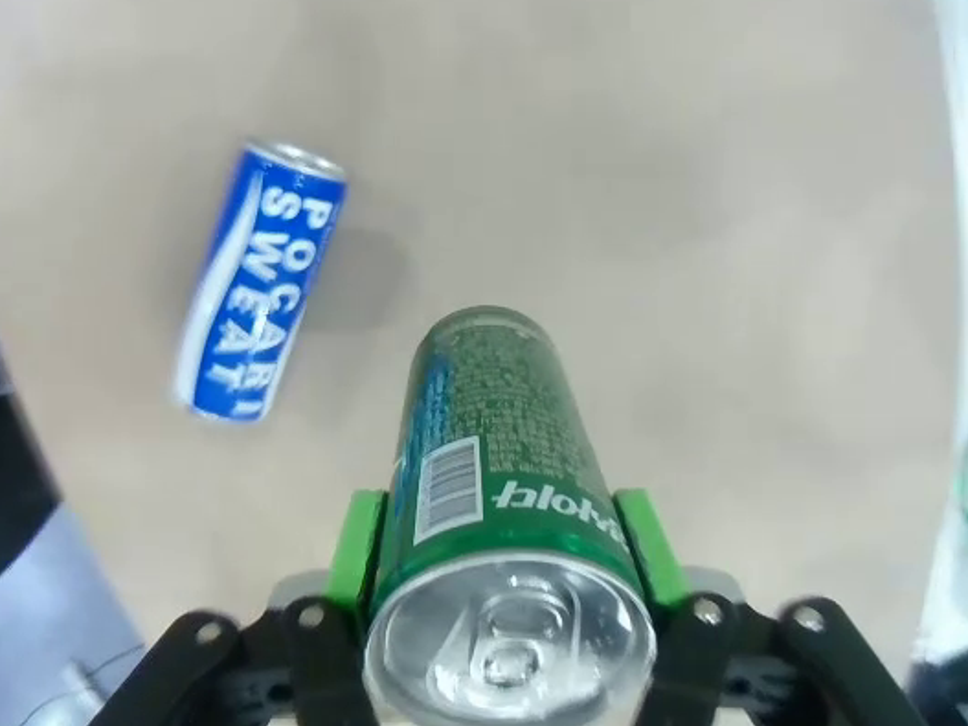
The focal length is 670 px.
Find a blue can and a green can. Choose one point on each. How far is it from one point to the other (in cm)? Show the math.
Blue can: pixel (280, 215), depth ≈ 27.8 cm
Green can: pixel (513, 627), depth ≈ 10.7 cm
Difference in the image plane ≈ 13.2 cm
Depth difference = 27.8 − 10.7 = 17.1 cm
Straight-line distance = √(difference in the image plane² + depth difference²) = √(13.2² + 17.1²) = 21.6 cm
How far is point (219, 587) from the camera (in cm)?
40.6
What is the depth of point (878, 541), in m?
0.39
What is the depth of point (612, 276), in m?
0.33
